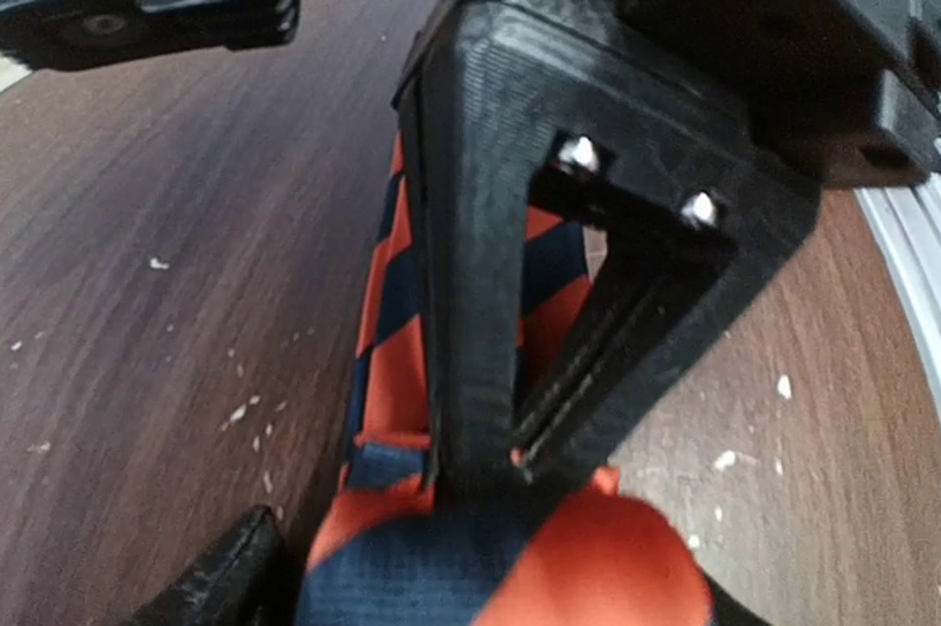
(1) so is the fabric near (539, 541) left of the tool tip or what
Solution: No
